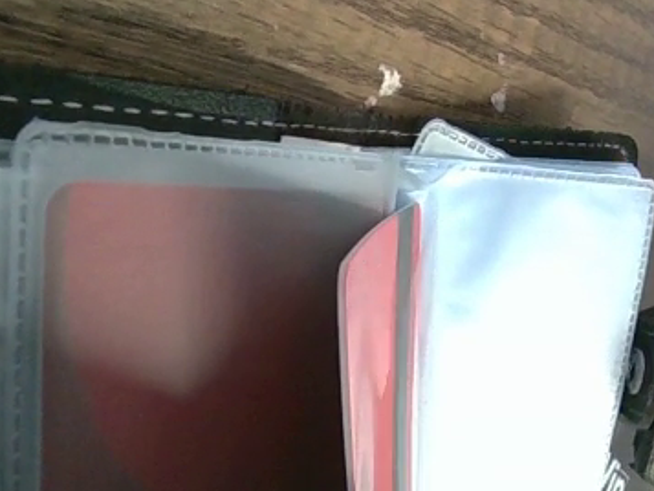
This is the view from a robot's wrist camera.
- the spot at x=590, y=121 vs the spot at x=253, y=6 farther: The spot at x=590, y=121
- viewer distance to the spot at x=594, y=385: 13.5 centimetres
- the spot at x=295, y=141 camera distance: 10.0 centimetres
